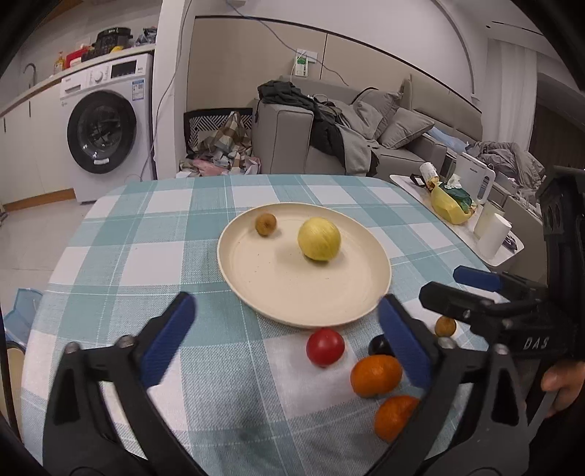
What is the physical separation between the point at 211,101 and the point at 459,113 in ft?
11.176

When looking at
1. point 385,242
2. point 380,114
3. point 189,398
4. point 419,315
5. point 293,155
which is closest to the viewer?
point 189,398

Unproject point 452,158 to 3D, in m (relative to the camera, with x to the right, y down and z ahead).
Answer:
(1.571, -0.677, 1.624)

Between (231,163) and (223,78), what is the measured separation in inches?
33.72

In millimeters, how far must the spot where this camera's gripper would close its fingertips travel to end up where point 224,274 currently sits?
127

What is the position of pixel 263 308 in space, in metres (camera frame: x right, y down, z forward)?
(-0.026, 0.087, 0.242)

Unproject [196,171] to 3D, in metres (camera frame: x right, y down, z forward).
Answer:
(-0.668, -0.434, 1.533)

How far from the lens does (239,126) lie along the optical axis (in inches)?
81.62

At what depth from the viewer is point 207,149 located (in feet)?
6.943

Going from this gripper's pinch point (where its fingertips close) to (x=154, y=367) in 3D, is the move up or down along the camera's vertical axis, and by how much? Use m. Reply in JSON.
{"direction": "down", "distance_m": 0.018}

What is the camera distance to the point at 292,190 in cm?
49.7

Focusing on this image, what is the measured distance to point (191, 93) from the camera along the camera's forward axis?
1722 millimetres

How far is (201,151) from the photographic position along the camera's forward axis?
211.2 cm

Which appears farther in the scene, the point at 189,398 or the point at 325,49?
the point at 325,49

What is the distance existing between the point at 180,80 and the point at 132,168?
69.8 cm

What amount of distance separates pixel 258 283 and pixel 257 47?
2.227 meters

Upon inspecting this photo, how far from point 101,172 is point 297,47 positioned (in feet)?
6.564

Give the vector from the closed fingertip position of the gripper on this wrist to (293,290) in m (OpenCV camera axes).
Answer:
(0.008, 0.040, 0.140)

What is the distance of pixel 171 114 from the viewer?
108.1cm

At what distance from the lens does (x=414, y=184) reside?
102.5cm

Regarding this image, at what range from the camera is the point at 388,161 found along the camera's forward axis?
153.2 cm

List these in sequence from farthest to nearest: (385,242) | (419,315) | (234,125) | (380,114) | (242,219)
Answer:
(234,125)
(380,114)
(385,242)
(242,219)
(419,315)

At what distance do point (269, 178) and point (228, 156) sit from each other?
66.12 inches

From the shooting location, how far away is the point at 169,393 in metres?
0.145

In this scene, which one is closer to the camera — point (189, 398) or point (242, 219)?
point (189, 398)

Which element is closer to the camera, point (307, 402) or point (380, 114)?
point (307, 402)

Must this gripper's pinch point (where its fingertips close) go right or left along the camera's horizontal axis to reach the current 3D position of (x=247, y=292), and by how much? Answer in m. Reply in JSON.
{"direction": "left", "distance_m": 0.046}
